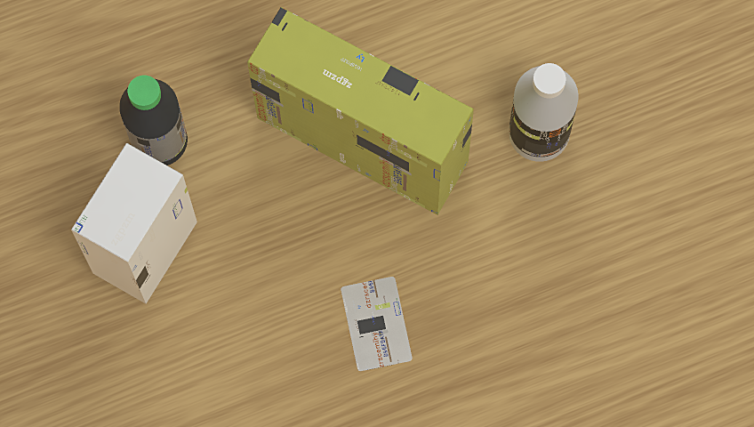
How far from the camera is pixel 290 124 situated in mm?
2294

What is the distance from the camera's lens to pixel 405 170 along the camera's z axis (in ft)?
7.302

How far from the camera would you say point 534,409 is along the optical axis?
88.93 inches

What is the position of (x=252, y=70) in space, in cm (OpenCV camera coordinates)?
(-11.7, -13.3, 219.5)

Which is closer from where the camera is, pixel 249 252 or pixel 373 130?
pixel 373 130

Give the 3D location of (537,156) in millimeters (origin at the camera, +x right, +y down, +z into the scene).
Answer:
(158, -56, 2309)

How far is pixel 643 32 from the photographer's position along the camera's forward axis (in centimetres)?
236.2

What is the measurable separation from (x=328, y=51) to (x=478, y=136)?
225 millimetres

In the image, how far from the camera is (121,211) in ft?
7.037

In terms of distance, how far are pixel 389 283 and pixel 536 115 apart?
22.7 cm

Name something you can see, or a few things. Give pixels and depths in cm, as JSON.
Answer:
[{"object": "bottle", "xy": [154, 119], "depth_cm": 221.2}]

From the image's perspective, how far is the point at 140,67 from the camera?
2356 millimetres

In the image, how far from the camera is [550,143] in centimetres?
227.2

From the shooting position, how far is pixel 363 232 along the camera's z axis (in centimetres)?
230.8

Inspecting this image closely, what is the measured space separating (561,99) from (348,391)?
350 mm

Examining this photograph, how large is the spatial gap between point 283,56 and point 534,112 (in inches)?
9.54

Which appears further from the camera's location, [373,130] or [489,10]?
[489,10]
